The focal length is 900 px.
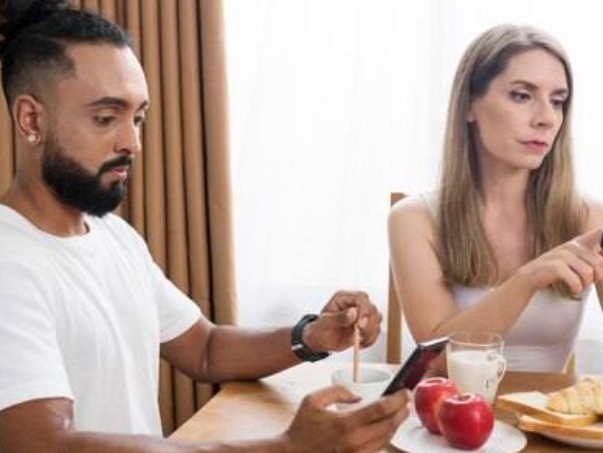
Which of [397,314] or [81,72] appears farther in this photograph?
[397,314]

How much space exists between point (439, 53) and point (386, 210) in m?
0.43

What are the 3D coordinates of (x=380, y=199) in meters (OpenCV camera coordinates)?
(0.21, -0.07, 2.41)

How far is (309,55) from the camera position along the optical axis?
7.95ft

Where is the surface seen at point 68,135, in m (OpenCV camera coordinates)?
(-0.35, -0.14, 1.37)

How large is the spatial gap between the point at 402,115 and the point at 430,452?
4.48 feet

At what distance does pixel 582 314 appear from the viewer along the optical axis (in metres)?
1.88

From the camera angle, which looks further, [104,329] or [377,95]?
[377,95]

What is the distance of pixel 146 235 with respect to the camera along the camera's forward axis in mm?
2464

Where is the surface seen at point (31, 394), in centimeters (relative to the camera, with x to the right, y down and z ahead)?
(-33, 21, 110)

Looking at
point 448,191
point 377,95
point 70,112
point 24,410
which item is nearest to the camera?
point 24,410

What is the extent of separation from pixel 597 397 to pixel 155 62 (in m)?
1.56

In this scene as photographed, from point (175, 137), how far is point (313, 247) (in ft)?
1.57

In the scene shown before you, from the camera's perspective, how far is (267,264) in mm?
2487

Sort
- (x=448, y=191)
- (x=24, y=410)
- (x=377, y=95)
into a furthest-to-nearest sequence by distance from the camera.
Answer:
(x=377, y=95), (x=448, y=191), (x=24, y=410)

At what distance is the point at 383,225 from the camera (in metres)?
2.42

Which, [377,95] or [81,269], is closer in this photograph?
[81,269]

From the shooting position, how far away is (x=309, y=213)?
97.3 inches

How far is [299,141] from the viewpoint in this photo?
2.45 meters

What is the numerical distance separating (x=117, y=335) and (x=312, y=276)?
3.72 ft

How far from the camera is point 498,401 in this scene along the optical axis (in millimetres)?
1336

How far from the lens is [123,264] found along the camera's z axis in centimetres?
151

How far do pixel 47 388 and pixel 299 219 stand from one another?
1417 millimetres
